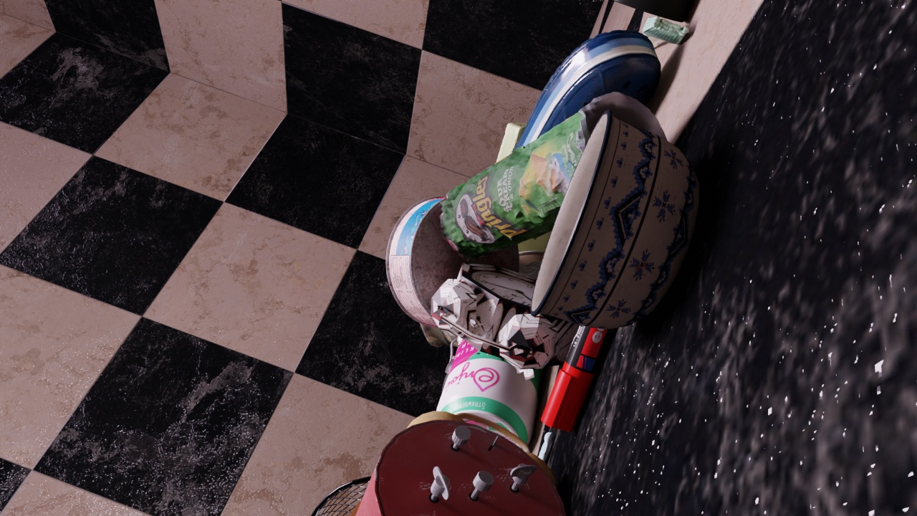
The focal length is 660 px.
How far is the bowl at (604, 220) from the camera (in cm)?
35.1
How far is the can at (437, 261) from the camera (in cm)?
63.6
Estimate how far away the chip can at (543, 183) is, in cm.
50.9
